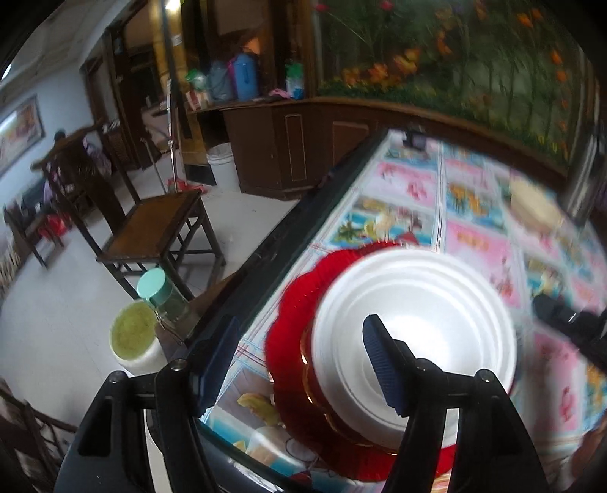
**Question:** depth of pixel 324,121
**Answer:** Its depth is about 124.9 cm.

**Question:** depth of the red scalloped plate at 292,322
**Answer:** Its depth is about 16.1 cm.

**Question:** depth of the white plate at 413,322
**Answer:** Its depth is about 16.5 cm.

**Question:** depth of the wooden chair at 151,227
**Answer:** Its depth is about 78.1 cm.

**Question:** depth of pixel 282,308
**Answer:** Its depth is about 16.8 cm.

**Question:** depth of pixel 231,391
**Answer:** Its depth is about 16.3 cm.

